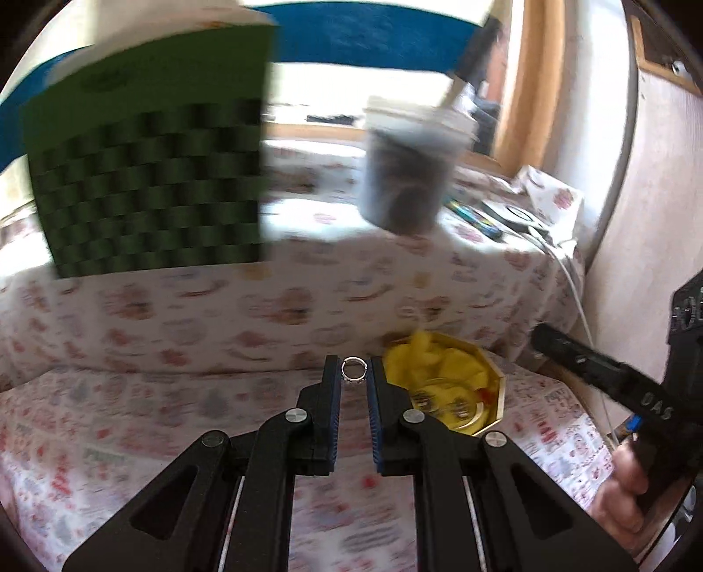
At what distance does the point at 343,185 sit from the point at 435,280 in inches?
5.16

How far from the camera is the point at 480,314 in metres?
0.270

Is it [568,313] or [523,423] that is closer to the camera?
[523,423]

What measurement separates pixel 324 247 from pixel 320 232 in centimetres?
1.2

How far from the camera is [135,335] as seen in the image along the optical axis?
0.589 feet

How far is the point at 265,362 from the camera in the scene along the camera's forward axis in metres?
0.241

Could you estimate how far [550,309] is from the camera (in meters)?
0.324

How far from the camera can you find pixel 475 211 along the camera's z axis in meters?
0.267

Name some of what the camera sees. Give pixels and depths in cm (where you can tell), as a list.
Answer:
- gold octagonal jewelry box (494, 383): 22.4 cm
- thin silver ring (353, 368)
- patterned tablecloth (175, 418): 18.6 cm

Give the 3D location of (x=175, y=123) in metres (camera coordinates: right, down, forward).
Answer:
(-0.080, -0.078, 0.085)

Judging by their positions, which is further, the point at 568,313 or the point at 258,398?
the point at 568,313

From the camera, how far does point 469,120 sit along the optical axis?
0.157 m

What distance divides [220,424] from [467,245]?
0.263m

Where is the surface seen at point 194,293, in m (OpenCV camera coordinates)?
(-0.113, 0.000, 0.174)

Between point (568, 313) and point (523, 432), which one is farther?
point (568, 313)

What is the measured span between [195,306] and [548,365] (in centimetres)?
47.5

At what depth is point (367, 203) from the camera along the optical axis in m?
0.207

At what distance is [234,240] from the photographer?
13.7 cm
